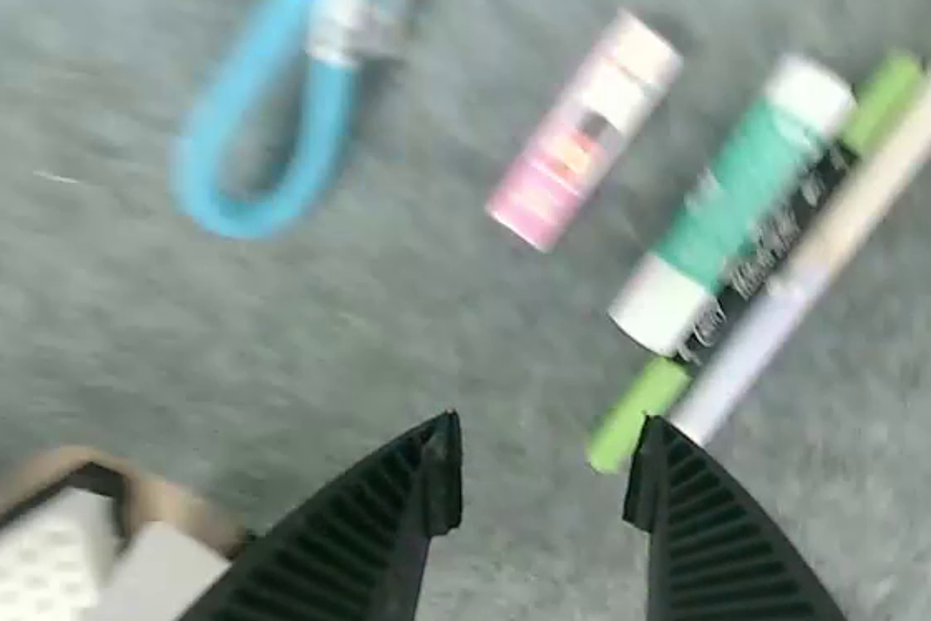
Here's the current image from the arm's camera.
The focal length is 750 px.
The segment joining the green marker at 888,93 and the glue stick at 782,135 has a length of 0.04 m.
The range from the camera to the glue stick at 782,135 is 0.19 m.
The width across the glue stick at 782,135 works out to 0.02 m.
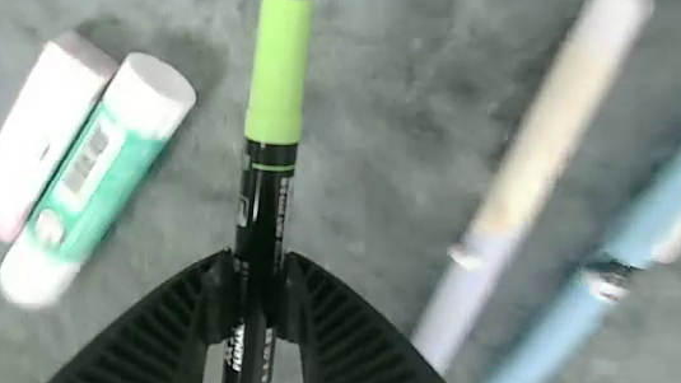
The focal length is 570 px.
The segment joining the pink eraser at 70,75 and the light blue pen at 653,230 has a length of 0.16 m.
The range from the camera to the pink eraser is 0.15 m.
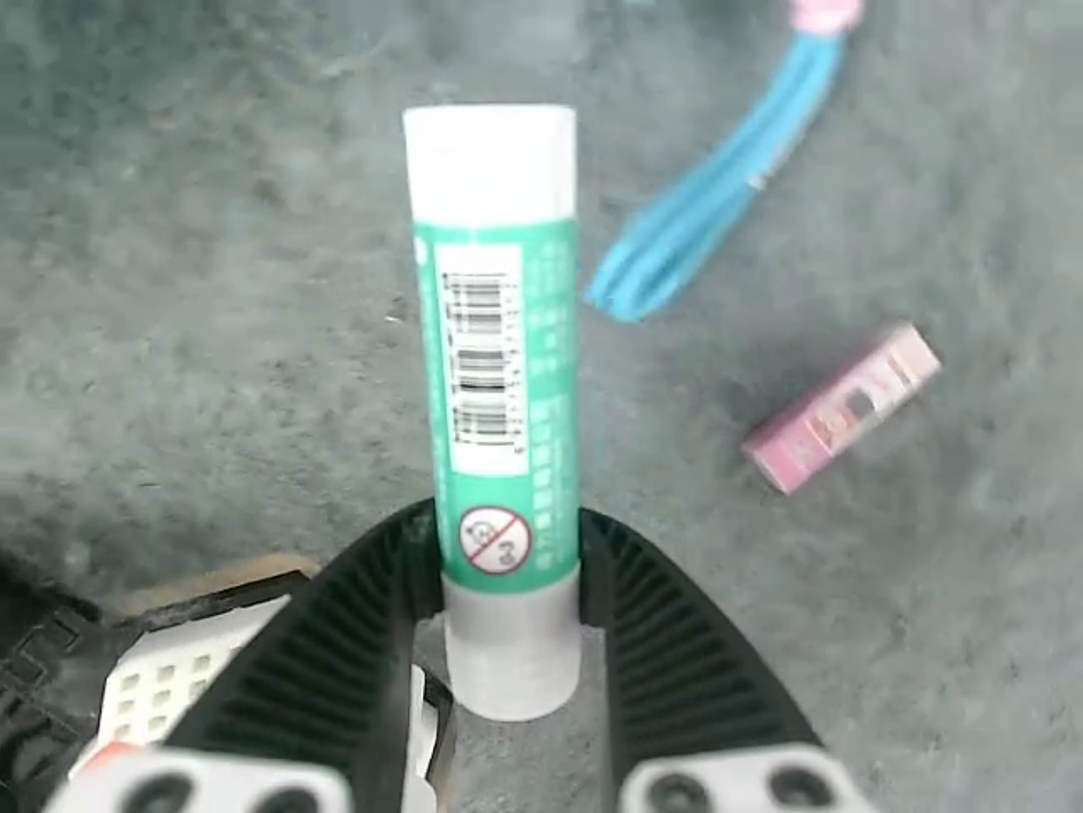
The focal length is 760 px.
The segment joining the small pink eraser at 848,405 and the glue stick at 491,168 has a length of 0.17 m.
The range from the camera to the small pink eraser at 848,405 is 0.23 m.
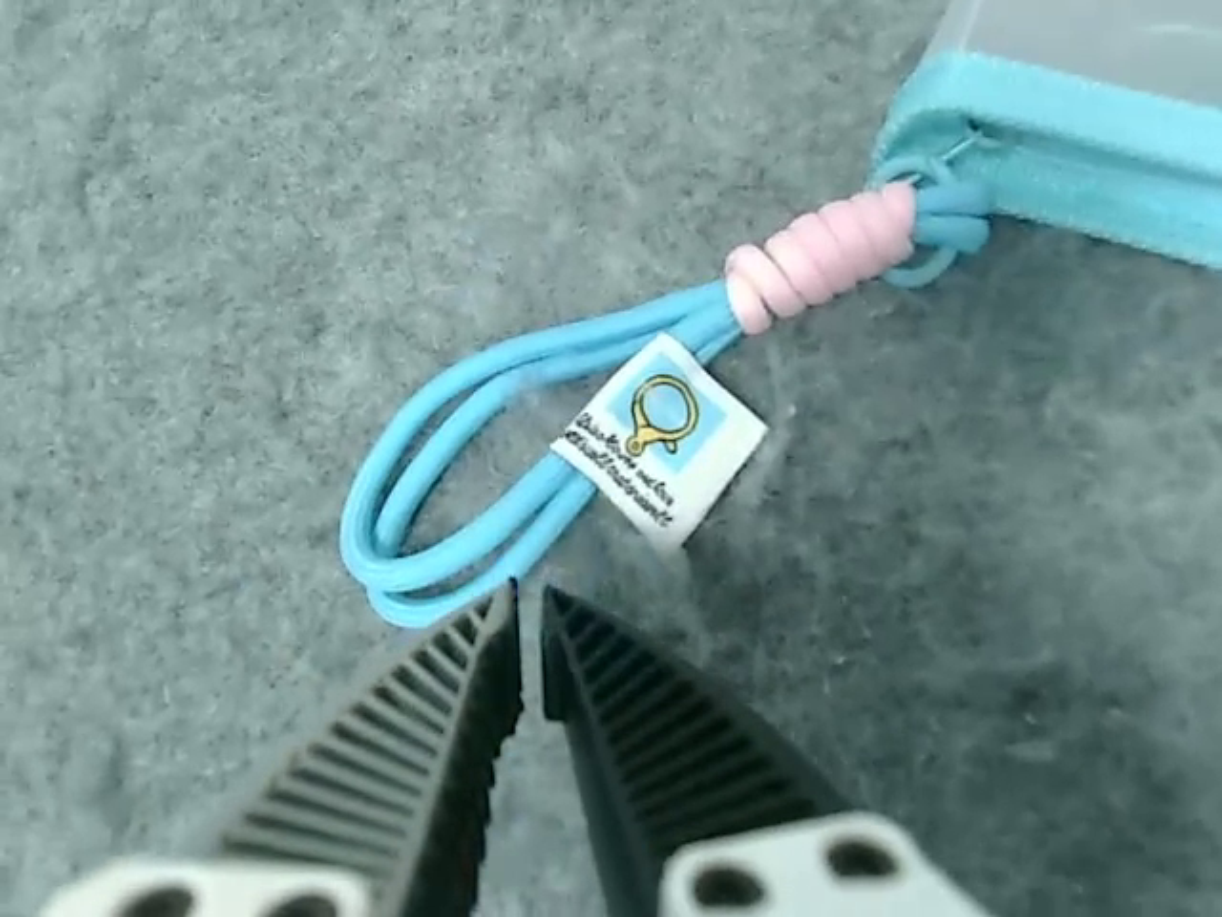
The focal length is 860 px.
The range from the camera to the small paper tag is 0.15 m.
